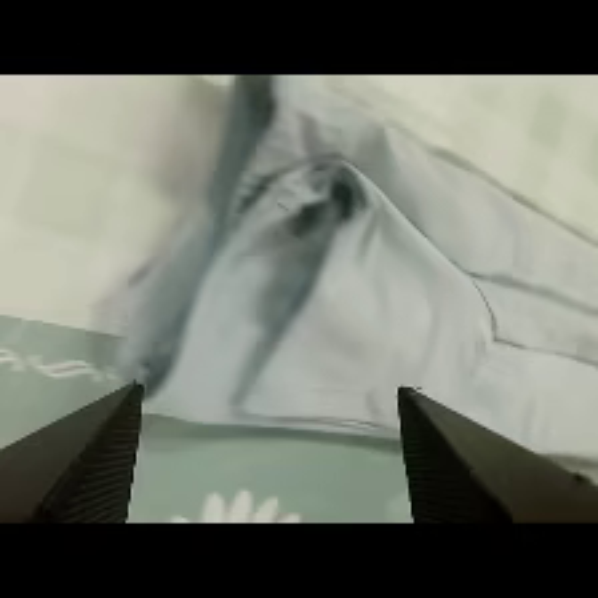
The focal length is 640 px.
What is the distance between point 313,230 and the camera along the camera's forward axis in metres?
0.358

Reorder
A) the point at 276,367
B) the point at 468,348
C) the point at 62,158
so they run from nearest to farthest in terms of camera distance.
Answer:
the point at 62,158
the point at 276,367
the point at 468,348

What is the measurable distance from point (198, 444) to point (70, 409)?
71 mm

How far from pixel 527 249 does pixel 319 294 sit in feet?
0.642

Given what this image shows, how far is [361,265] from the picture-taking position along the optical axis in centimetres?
38.1

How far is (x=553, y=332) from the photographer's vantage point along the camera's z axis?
1.657 ft

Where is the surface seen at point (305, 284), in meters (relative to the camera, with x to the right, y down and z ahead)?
(0.015, -0.014, 0.359)

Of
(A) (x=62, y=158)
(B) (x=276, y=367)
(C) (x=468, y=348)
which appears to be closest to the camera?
(A) (x=62, y=158)

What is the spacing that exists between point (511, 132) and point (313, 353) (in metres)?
0.218

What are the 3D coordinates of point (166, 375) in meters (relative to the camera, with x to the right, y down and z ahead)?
(-0.055, 0.033, 0.317)

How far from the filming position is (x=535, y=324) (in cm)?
49.0

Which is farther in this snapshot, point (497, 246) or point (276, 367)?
point (497, 246)

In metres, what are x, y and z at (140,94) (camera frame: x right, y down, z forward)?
(-0.063, -0.098, 0.292)

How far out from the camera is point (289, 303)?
354mm

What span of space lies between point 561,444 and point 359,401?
0.787 feet

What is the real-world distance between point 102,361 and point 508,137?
31.5cm

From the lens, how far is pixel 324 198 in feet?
1.177

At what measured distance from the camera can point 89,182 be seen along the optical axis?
285mm

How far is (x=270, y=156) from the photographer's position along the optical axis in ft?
1.100

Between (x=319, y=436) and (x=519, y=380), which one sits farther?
(x=519, y=380)

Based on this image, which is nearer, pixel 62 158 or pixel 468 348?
pixel 62 158

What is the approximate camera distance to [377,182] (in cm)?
38.0

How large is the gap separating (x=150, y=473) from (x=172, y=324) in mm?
75
